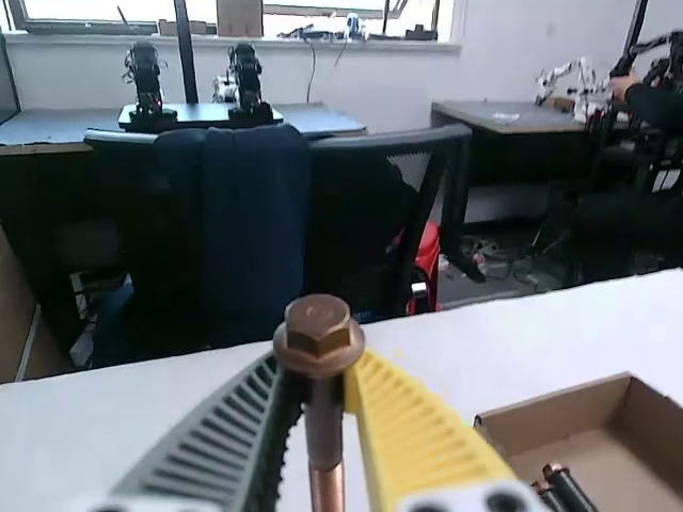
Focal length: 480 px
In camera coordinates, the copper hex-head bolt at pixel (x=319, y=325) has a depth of 10.3 centimeters.
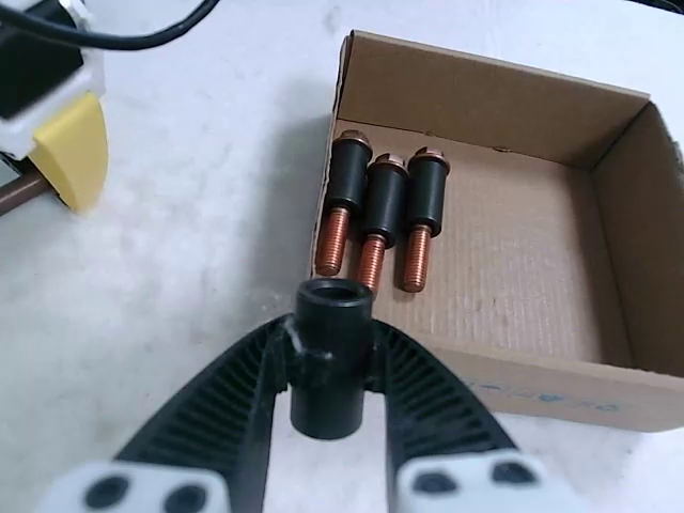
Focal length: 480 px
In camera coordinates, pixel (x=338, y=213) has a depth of 20.4 centimeters.
